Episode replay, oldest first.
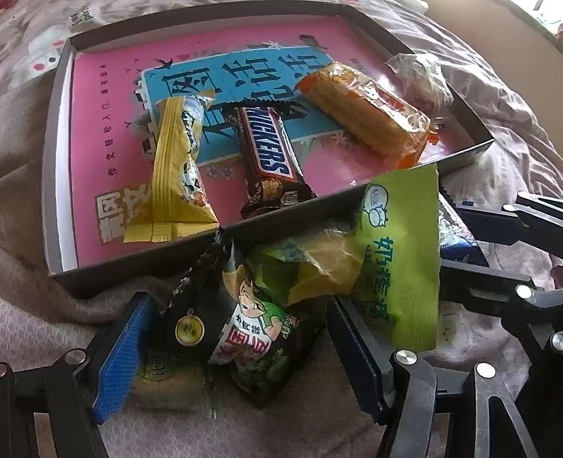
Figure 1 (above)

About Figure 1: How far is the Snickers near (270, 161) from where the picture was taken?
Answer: 14.4 cm
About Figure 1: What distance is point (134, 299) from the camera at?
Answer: 9.8 cm
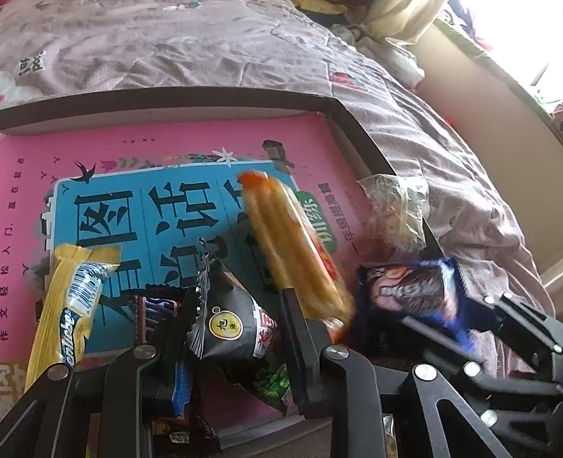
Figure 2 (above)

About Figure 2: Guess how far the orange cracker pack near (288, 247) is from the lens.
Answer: 14.6 cm
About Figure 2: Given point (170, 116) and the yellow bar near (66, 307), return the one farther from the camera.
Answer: point (170, 116)
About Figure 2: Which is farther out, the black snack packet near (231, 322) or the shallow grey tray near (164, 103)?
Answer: the shallow grey tray
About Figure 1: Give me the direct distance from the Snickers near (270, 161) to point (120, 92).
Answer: 13.5 cm
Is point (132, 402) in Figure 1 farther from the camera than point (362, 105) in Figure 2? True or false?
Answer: false
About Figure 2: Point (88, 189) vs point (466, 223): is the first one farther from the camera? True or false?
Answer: false
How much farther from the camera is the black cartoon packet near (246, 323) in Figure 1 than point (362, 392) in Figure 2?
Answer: 3.6 cm
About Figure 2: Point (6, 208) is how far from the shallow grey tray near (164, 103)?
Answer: 13.9 cm
